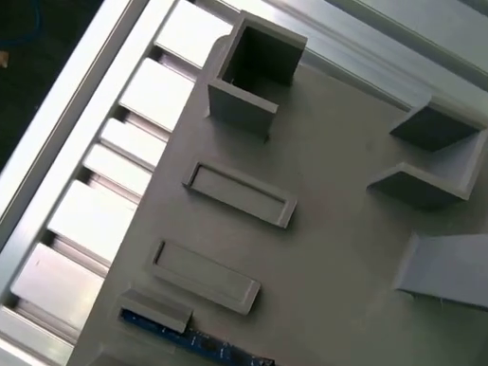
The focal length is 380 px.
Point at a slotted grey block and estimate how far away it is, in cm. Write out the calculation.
Position in the image: (224, 184)
Edge pixels: (189, 169), (292, 212)
Apparent size = √((292 − 189)² + (212 − 169)²) = 112 px
True size ≈ 5.6 cm
Distance = focal length × true size ÷ apparent size = 380 × 5.6 ÷ 112 = 19.0 cm
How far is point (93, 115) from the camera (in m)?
0.208
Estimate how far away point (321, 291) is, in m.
0.199
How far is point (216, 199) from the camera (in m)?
0.198
